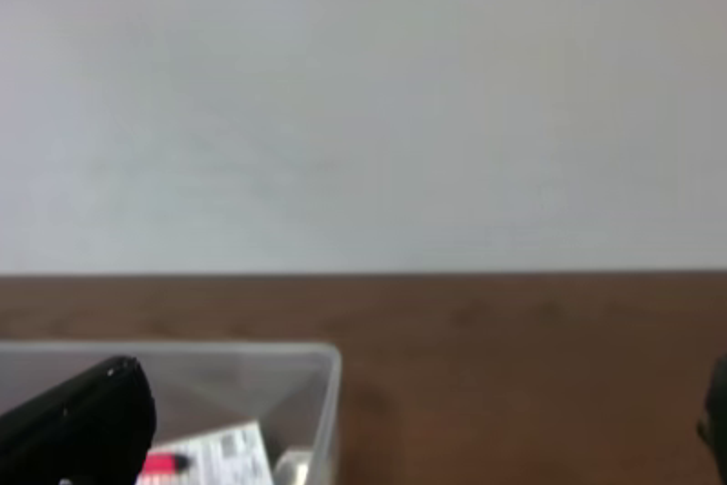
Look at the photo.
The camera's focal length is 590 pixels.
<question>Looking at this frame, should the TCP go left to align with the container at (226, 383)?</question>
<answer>Yep.</answer>
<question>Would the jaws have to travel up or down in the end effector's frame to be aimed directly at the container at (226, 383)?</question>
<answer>Down.</answer>
